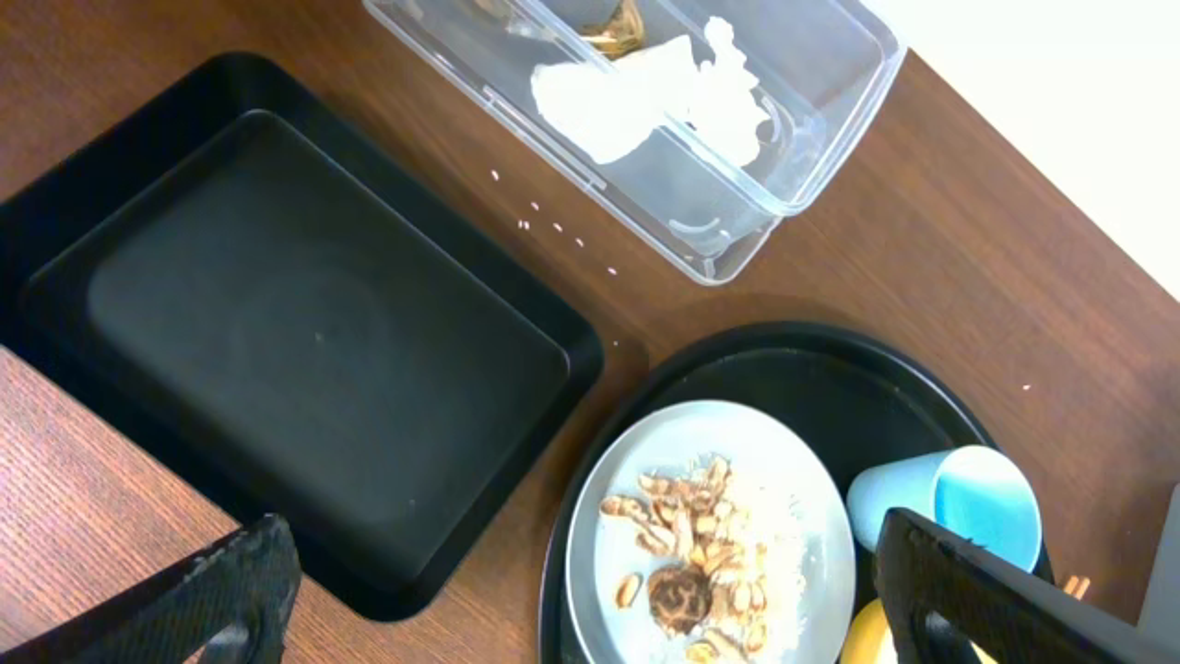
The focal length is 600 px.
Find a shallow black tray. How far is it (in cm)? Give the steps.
Location: (255, 296)
Endpoints: (75, 156), (513, 487)
Apparent size = sqrt((513 - 75)^2 + (487 - 156)^2) = 549 px
Actual size ≈ 27.4 cm
Distance from the camera = focal length * actual size / apparent size = 600 * 27.4 / 549 = 29.9 cm
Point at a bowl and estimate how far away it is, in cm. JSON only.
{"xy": [694, 432], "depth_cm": 37.1}
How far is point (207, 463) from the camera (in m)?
0.303
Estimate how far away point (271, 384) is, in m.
0.321
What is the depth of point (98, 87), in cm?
33.4
